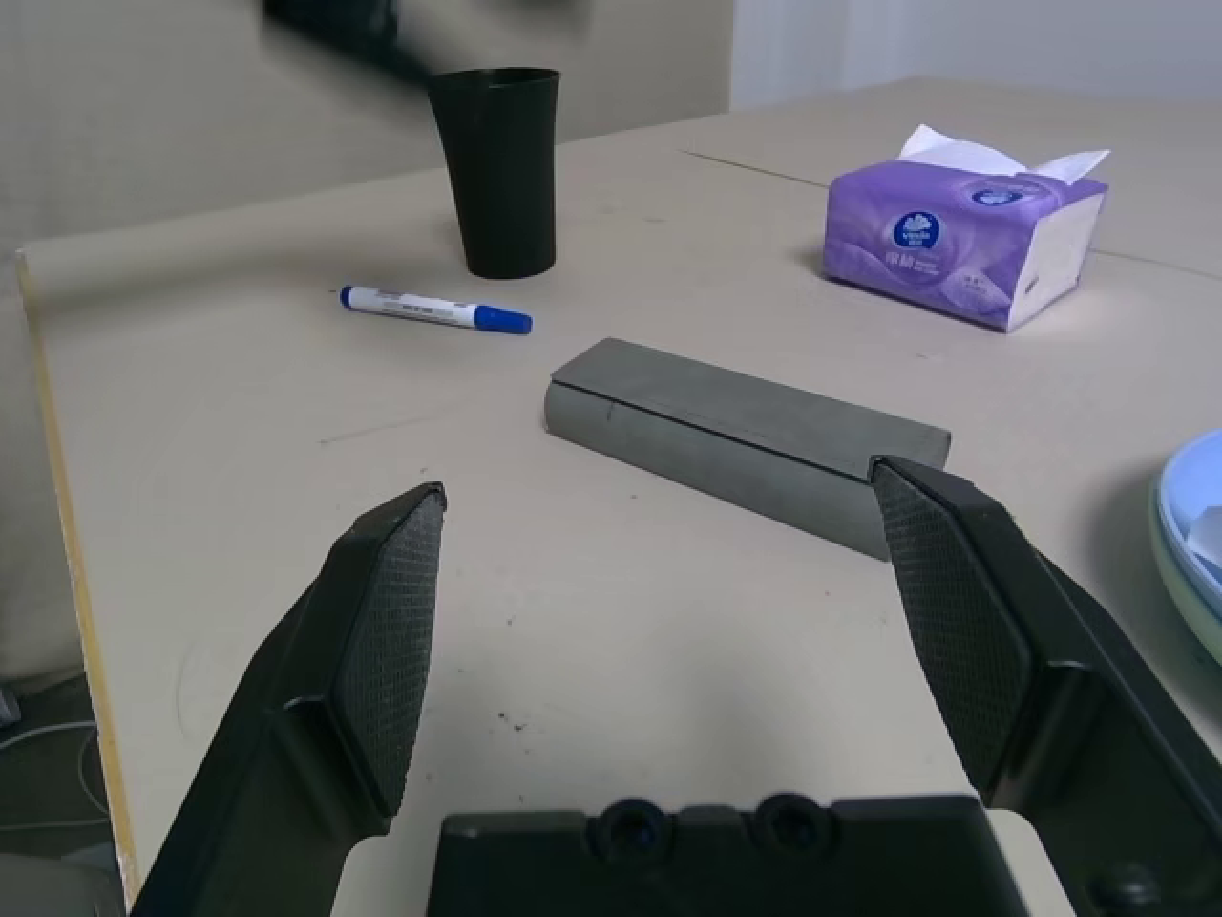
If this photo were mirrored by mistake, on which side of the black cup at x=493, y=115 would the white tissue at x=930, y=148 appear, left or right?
left
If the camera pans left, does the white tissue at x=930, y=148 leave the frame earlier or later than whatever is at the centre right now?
earlier
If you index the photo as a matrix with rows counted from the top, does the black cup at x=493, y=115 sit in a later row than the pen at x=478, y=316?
no
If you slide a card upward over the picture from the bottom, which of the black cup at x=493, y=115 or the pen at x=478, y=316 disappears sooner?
the pen
